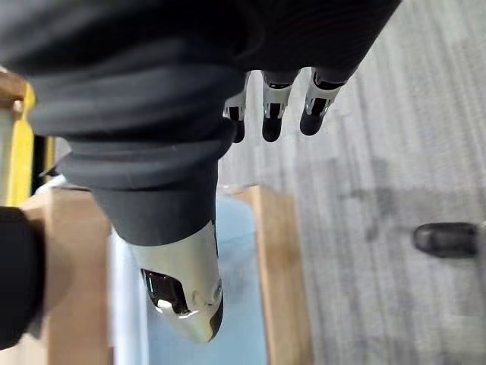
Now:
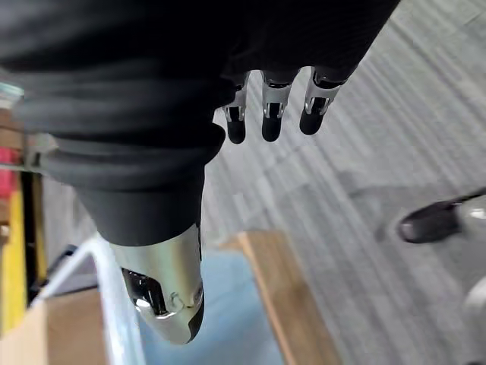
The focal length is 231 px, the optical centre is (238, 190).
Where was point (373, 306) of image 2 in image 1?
[357, 293]
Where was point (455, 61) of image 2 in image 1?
out of view
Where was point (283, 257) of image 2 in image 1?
[286, 224]
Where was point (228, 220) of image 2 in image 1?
[242, 172]
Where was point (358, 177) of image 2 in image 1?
[394, 170]
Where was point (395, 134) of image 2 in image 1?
[453, 136]
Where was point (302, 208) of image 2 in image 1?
[322, 184]
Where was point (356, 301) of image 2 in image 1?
[342, 284]
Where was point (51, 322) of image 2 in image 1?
[61, 216]
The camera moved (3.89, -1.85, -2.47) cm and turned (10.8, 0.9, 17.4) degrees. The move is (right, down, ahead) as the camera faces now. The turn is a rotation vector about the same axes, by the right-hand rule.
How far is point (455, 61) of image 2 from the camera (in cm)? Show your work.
In image 1: out of view, so can't triangulate
Depth ≈ 48.9 cm
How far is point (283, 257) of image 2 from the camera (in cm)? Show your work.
In image 1: (286, 224)
Lens distortion: small
With the camera's turn undone = (286, 224) rotated by (-10.8, -0.9, -17.4) degrees = (299, 253)
Disparity in x = 299 − 283 = 16 px
Pixels from centre = 299 − 238 = 61 px
Depth = (focal length × move right − pixels from centre × move ahead) ÷ disparity = (231 × 3.89 − 61 × (-2.47)) ÷ 16 = (898.59 − (-150.67)) ÷ 16 = 1049.26 ÷ 16 = 65.6 cm
